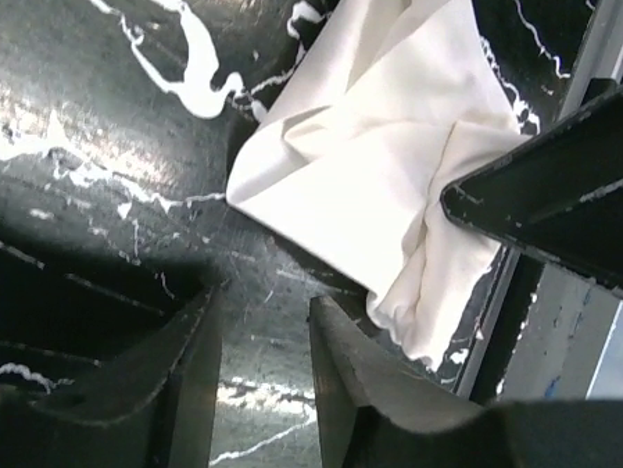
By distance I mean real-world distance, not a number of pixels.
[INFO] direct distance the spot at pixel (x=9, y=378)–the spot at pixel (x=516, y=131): 197 millimeters
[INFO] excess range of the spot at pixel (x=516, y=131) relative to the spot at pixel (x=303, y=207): 61 millimeters
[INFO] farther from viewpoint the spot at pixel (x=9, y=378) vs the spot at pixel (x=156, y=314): The spot at pixel (x=156, y=314)
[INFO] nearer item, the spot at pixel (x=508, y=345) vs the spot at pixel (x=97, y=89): The spot at pixel (x=97, y=89)
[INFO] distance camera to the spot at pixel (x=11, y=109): 107 millimeters
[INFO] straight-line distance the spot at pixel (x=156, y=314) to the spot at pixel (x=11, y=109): 61 millimeters
